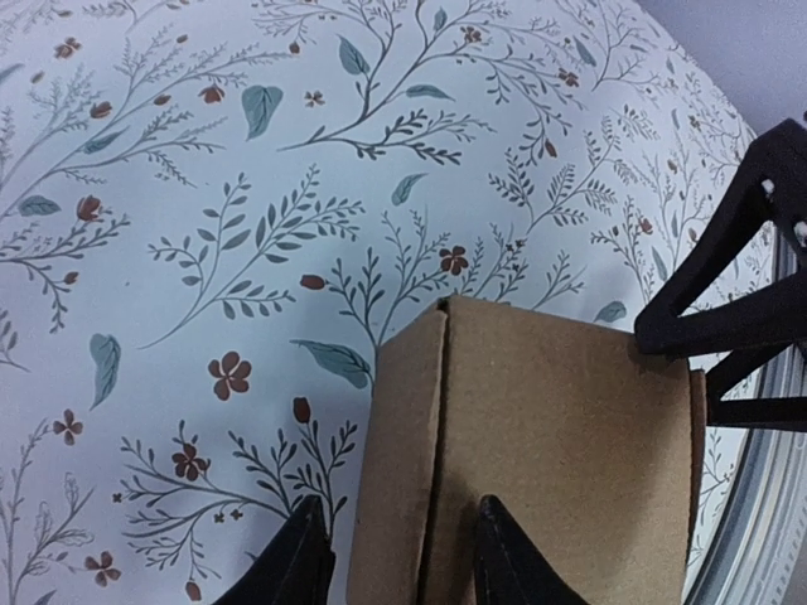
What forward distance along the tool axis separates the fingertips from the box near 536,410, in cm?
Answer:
2.5 centimeters.
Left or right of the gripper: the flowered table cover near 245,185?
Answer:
Left.
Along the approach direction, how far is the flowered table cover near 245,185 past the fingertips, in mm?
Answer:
110 millimeters.
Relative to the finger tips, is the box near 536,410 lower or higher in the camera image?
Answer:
Higher.
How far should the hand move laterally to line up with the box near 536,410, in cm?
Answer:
Right: 3.7 centimeters.
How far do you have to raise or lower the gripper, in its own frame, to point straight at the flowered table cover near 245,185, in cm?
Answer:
Up: 5.8 centimeters.
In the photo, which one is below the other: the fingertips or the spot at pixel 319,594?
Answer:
The spot at pixel 319,594.
